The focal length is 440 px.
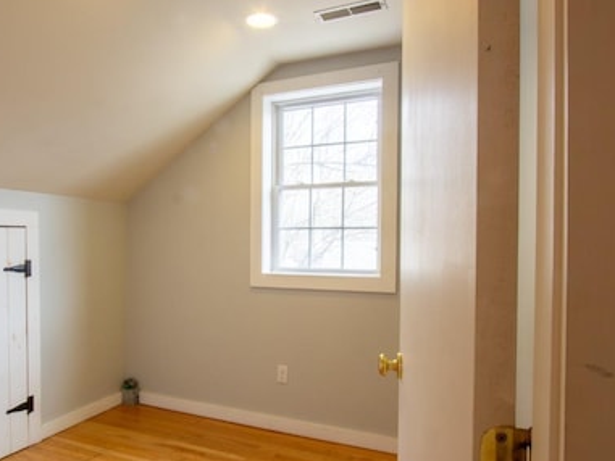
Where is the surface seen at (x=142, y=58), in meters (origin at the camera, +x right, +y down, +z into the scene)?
(-0.82, -0.85, 2.11)

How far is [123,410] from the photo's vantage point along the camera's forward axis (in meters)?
3.05

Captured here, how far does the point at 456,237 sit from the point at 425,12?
0.50 m

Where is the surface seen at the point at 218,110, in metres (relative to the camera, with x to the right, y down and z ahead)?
(-0.62, -0.81, 2.95)

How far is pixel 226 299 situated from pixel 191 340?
0.43 metres

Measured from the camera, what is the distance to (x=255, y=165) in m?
2.95

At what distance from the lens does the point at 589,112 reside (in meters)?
0.35

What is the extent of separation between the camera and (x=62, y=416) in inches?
104

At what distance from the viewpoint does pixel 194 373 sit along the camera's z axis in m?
3.07

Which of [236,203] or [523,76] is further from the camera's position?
[236,203]

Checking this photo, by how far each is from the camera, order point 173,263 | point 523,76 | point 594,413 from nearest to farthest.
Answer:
point 594,413 → point 523,76 → point 173,263

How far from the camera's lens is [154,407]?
3.15 metres

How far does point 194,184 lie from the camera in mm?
3092

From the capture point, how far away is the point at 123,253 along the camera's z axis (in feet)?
10.7

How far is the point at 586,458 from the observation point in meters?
0.35

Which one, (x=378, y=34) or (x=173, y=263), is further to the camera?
(x=173, y=263)

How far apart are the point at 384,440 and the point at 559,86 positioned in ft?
8.85

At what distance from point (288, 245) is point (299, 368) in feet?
2.68

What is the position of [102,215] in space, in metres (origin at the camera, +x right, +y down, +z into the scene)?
(-1.51, -0.11, 3.06)

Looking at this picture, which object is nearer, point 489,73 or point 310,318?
point 489,73

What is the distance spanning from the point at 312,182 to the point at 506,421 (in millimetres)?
2638

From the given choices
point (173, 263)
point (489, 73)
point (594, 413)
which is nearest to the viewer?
point (594, 413)

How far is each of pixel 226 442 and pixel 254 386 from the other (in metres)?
0.41
